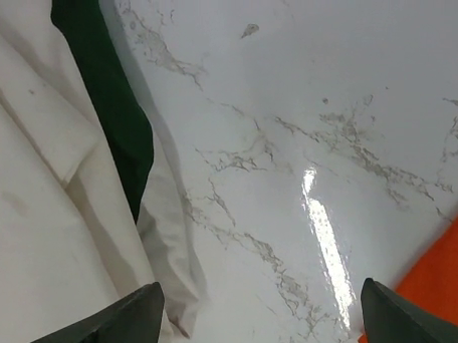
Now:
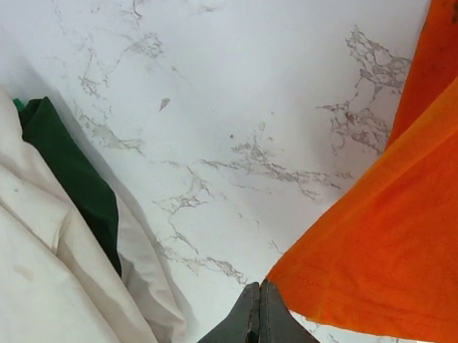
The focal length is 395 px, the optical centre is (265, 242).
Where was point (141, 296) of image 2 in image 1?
[155, 261]
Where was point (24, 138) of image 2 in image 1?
[52, 20]
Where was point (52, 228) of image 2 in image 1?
[72, 156]
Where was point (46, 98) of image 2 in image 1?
out of view
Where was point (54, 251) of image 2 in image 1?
[64, 185]
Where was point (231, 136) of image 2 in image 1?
[324, 100]
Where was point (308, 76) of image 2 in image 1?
[448, 58]
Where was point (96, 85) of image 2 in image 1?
out of view
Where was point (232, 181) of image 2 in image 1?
[307, 154]
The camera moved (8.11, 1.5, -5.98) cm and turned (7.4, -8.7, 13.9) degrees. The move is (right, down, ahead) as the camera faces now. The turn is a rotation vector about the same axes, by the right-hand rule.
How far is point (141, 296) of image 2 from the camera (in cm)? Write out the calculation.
Match in image 1: (155, 261)
Lens distortion: small
Corrected for the turn = (155, 261) rotated by (-7.4, 8.7, -13.9) degrees = (229, 330)
Disparity in x = 229 - 141 = 88 px
Pixels from centre = 229 - 265 = -36 px
Depth = (focal length · move right - pixels from centre · move ahead) / disparity = (395 · 8.11 - (-36) · (-5.98)) / 88 = (3203.45 - 215.28) / 88 = 2988.17 / 88 = 34.0 cm
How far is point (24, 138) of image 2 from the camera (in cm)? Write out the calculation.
Match in image 1: (52, 20)
Lens distortion: small
Corrected for the turn = (52, 20) rotated by (-7.4, 8.7, -13.9) degrees = (97, 138)
Disparity in x = 97 - 24 = 73 px
Pixels from centre = 97 - 265 = -168 px
Depth = (focal length · move right - pixels from centre · move ahead) / disparity = (395 · 8.11 - (-168) · (-5.98)) / 73 = (3203.45 - 1004.64) / 73 = 2198.81 / 73 = 30.1 cm
